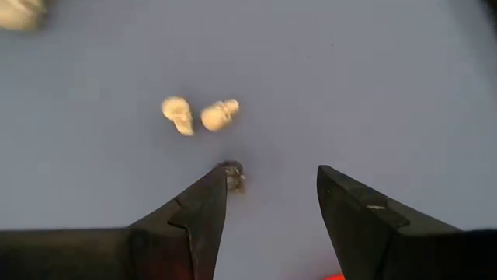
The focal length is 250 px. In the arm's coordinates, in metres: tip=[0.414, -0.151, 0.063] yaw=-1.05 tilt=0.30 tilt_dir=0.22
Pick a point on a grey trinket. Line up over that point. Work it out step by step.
Grey trinket: at (233, 176)
Spot straight below the gripper: (254, 159)
Offset right in the picture ≈ -0.014 m
Offset up in the picture ≈ -0.010 m
Picture right, in the arm's axes = (cos(yaw), sin(yaw)) = (cos(-1.05), sin(-1.05)) = (0.498, -0.867)
Picture up, in the arm's axes = (-sin(yaw), cos(yaw)) = (0.867, 0.498)
Move = offset right × picture right + offset up × picture up = -0.014 × (0.498, -0.867) + (-0.010) × (0.867, 0.498) = (-0.016, 0.007) m
Target = tip + move = (0.414, -0.151) + (-0.016, 0.007) = (0.398, -0.144) m
Length of the move = √((-0.016)² + 0.007²) = 0.017 m
Already lined up (within 0.02 m)? 0.017 < 0.02, so yes
